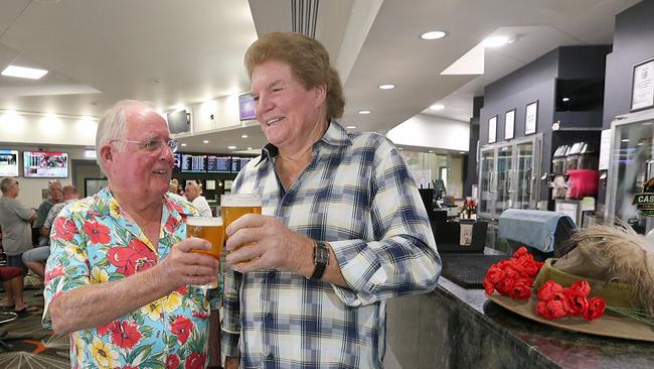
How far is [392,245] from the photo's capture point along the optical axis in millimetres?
935

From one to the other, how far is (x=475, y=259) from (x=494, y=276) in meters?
0.95

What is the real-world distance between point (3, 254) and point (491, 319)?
7.21 metres

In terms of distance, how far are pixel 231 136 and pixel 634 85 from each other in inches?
281

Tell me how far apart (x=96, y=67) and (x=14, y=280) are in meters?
3.17

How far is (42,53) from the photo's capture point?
5.06 m

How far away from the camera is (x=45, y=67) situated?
18.4ft

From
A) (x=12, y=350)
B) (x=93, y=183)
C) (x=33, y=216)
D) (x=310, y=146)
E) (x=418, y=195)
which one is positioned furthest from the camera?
(x=93, y=183)

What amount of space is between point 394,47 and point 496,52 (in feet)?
12.2

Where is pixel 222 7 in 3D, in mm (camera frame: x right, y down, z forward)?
(-1066, -1808, 3881)

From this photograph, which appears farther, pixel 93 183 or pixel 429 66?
pixel 93 183

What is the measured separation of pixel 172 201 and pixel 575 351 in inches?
58.4

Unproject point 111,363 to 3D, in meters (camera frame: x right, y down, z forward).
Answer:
(-0.71, 0.59, 1.24)

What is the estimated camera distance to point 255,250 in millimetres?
786

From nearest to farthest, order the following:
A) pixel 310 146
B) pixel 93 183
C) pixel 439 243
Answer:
1. pixel 310 146
2. pixel 439 243
3. pixel 93 183

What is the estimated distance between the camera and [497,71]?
7.27 metres

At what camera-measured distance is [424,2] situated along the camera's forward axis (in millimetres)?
2518

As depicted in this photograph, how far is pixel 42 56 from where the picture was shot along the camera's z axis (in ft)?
17.0

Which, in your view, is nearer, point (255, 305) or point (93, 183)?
point (255, 305)

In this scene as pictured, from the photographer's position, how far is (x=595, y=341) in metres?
1.10

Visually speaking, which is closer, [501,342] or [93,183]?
[501,342]

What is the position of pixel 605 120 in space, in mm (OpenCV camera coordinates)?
(3436, -789, 4680)

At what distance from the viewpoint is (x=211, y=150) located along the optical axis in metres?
11.7
